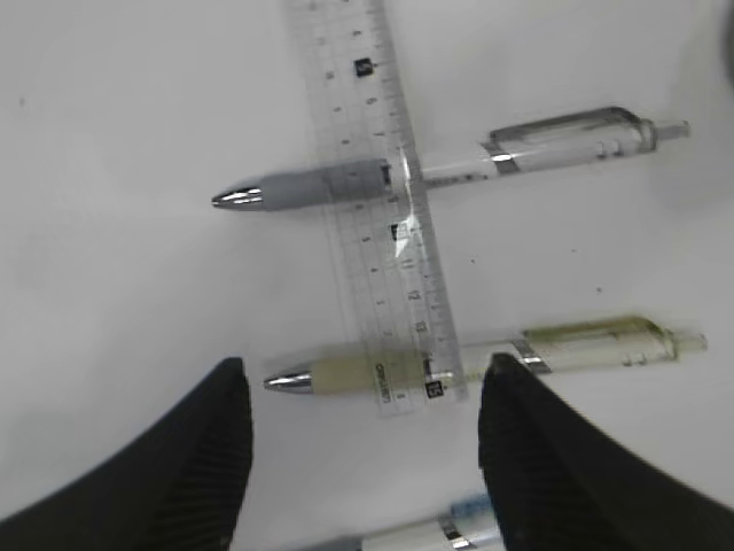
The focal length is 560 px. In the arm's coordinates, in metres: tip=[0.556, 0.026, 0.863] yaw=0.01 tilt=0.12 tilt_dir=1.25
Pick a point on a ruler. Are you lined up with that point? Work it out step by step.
Ruler: at (367, 172)
Where the gripper would land: (352, 271)
Offset right in the picture ≈ 0.005 m
Offset up in the picture ≈ 0.031 m
Picture right, in the arm's axes = (cos(yaw), sin(yaw)) = (cos(0.01), sin(0.01)) = (1.000, 0.010)
Picture up, in the arm's axes = (-sin(yaw), cos(yaw)) = (-0.010, 1.000)
Move = offset right × picture right + offset up × picture up = 0.005 × (1.000, 0.010) + 0.031 × (-0.010, 1.000) = (0.005, 0.031) m
Goal = tip + move = (0.556, 0.026) + (0.005, 0.031) = (0.561, 0.057) m
Length of the move = √(0.005² + 0.031²) = 0.031 m
Lined up (within 0.02 m)? 0.031 ≥ 0.02, so no
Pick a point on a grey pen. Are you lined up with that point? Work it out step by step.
Grey pen: at (321, 185)
Where the gripper would land: (352, 271)
Offset right in the picture ≈ -0.009 m
Offset up in the picture ≈ 0.027 m
Picture right, in the arm's axes = (cos(yaw), sin(yaw)) = (cos(0.01), sin(0.01)) = (1.000, 0.010)
Picture up, in the arm's axes = (-sin(yaw), cos(yaw)) = (-0.010, 1.000)
Move = offset right × picture right + offset up × picture up = -0.009 × (1.000, 0.010) + 0.027 × (-0.010, 1.000) = (-0.009, 0.027) m
Goal = tip + move = (0.556, 0.026) + (-0.009, 0.027) = (0.547, 0.053) m
Length of the move = √((-0.009)² + 0.027²) = 0.028 m
Lined up (within 0.02 m)? 0.028 ≥ 0.02, so no
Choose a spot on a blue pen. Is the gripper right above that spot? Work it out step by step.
Blue pen: at (459, 530)
Where the gripper would land: (352, 271)
Offset right in the picture ≈ 0.037 m
Offset up in the picture ≈ -0.096 m
Picture right, in the arm's axes = (cos(yaw), sin(yaw)) = (cos(0.01), sin(0.01)) = (1.000, 0.010)
Picture up, in the arm's axes = (-sin(yaw), cos(yaw)) = (-0.010, 1.000)
Move = offset right × picture right + offset up × picture up = 0.037 × (1.000, 0.010) + (-0.096) × (-0.010, 1.000) = (0.038, -0.096) m
Goal = tip + move = (0.556, 0.026) + (0.038, -0.096) = (0.594, -0.070) m
Length of the move = √(0.038² + (-0.096)²) = 0.103 m
Lined up (within 0.02 m)? 0.103 ≥ 0.02, so no
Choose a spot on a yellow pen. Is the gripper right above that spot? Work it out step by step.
Yellow pen: at (572, 341)
Where the gripper would land: (352, 271)
Offset right in the picture ≈ 0.075 m
Offset up in the picture ≈ -0.026 m
Picture right, in the arm's axes = (cos(yaw), sin(yaw)) = (cos(0.01), sin(0.01)) = (1.000, 0.010)
Picture up, in the arm's axes = (-sin(yaw), cos(yaw)) = (-0.010, 1.000)
Move = offset right × picture right + offset up × picture up = 0.075 × (1.000, 0.010) + (-0.026) × (-0.010, 1.000) = (0.075, -0.025) m
Goal = tip + move = (0.556, 0.026) + (0.075, -0.025) = (0.631, 0.001) m
Length of the move = √(0.075² + (-0.025)²) = 0.079 m
Lined up (within 0.02 m)? 0.079 ≥ 0.02, so no
